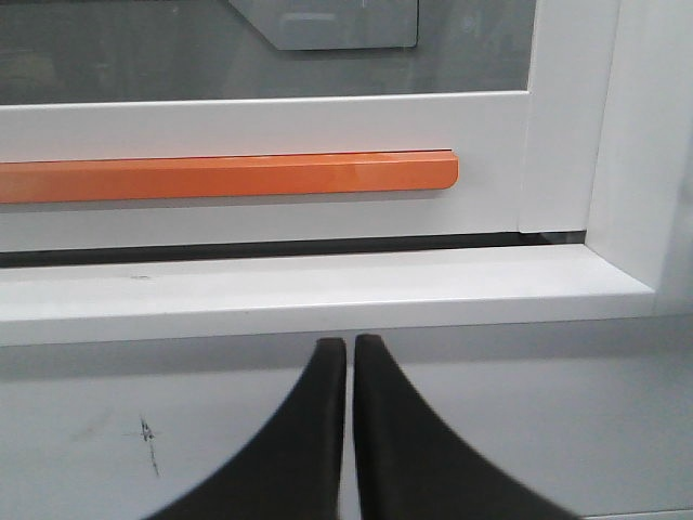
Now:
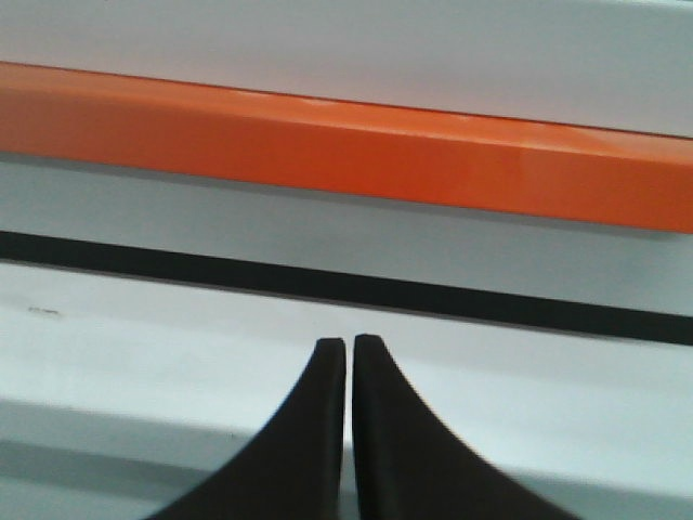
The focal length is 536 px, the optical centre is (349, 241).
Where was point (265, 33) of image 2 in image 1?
[203, 119]
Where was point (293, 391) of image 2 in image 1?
on the gripper
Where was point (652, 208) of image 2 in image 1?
[394, 177]
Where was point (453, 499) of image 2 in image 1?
on the gripper
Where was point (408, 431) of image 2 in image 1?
on the gripper
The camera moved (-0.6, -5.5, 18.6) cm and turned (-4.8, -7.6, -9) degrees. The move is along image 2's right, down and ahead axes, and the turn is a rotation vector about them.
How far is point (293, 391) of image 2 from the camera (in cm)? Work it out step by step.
Match in image 1: it moves with the camera, so can't triangulate
Depth: about 9.2 cm
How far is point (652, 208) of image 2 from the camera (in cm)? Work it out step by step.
Match in image 1: (394, 177)
Lens distortion: small
Without the rotation = (394, 177) rotated by (4.8, 7.6, 9) degrees = (481, 143)
Disparity in x = 481 - 652 = -171 px
Pixels from centre = 481 - 349 = 132 px
Depth = (focal length * move right - pixels from centre * move ahead) / disparity = (536 * (-0.6) - 132 * 18.6) / (-171) = (-321.6 - 2455.2) / (-171) = -2776.8 / (-171) = 16.2 cm
